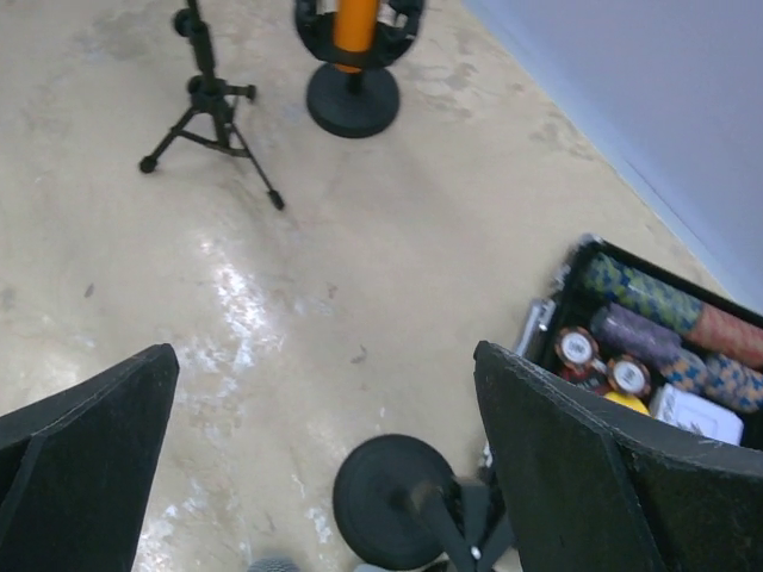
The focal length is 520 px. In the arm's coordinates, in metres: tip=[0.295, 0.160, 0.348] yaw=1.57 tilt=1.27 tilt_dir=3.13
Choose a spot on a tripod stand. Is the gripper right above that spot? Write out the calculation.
Tripod stand: at (211, 89)
Where the gripper would land: (306, 492)
Error right in the image ~ -0.094 m
Error up in the image ~ 0.328 m
Image right, in the arm's axes = (cos(yaw), sin(yaw)) = (cos(1.57), sin(1.57)) = (0.001, 1.000)
Image up, in the arm's axes = (-sin(yaw), cos(yaw)) = (-1.000, 0.001)
Move = error right * image right + error up * image up = -0.094 * (0.001, 1.000) + 0.328 * (-1.000, 0.001) = (-0.328, -0.094) m
New position = tip + move = (0.295, 0.160) + (-0.328, -0.094) = (-0.033, 0.066) m
Distance to move = sqrt((-0.328)**2 + (-0.094)**2) = 0.341 m
Lined up (within 0.02 m)? 0.341 >= 0.02, so no
